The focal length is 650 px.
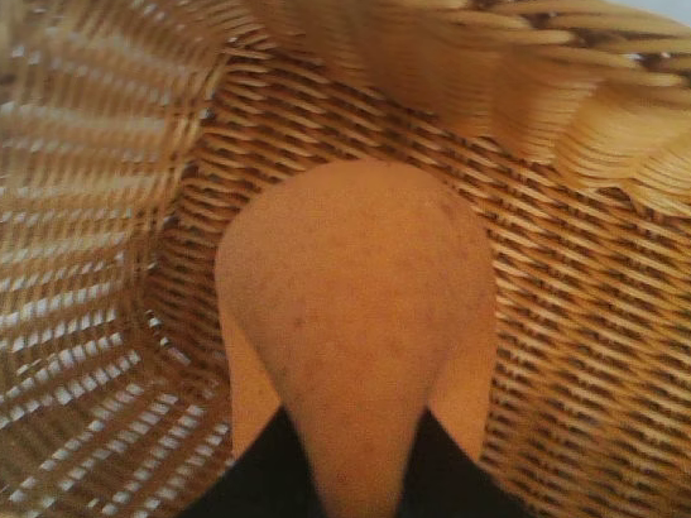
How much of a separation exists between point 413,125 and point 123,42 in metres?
0.097

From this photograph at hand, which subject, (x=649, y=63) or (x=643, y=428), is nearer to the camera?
(x=649, y=63)

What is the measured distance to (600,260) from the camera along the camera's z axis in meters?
0.215

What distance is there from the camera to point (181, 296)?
0.252 metres

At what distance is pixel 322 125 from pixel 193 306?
85 millimetres

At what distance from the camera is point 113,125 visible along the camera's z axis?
213 mm

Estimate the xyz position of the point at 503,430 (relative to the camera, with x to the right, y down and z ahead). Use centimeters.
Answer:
(5.4, 5.9, 22.6)

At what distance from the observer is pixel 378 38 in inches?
6.98

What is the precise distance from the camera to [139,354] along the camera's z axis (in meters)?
0.253

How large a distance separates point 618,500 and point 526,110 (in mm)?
134

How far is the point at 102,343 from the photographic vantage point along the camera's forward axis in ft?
0.806

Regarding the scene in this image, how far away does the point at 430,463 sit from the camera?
84 millimetres

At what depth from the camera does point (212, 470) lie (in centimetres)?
22.1

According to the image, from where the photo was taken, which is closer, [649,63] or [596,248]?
[649,63]

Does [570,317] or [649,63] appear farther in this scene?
[570,317]

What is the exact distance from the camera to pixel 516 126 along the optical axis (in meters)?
0.195

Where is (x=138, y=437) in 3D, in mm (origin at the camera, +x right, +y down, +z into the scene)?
(-70, 61, 225)

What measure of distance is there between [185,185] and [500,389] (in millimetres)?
136

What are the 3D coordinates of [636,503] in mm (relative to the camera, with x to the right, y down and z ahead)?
(96, 81, 219)

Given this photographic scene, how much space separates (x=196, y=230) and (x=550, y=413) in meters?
0.143
